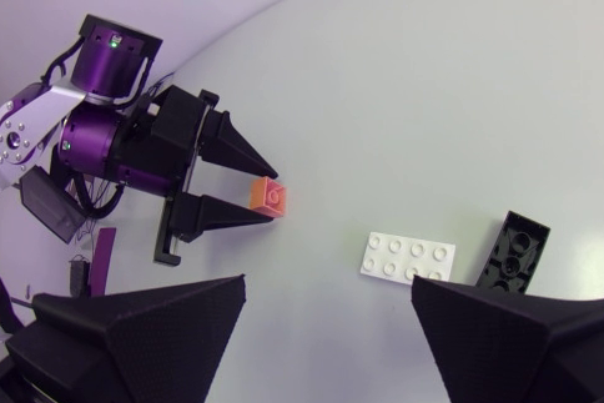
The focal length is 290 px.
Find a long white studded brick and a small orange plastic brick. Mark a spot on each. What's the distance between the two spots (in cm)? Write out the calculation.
Long white studded brick: pixel (399, 257), depth ≈ 20.3 cm
Small orange plastic brick: pixel (266, 203), depth ≈ 26.9 cm
Gap in the image plane ≈ 12.0 cm
Depth gap = 26.9 - 20.3 = 6.6 cm
Straight-line distance = √(gap in the image plane² + depth gap²) = √(12.0² + 6.6²) = 13.7 cm
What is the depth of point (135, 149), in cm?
15.6
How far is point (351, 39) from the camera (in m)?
0.328
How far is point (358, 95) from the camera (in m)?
0.284
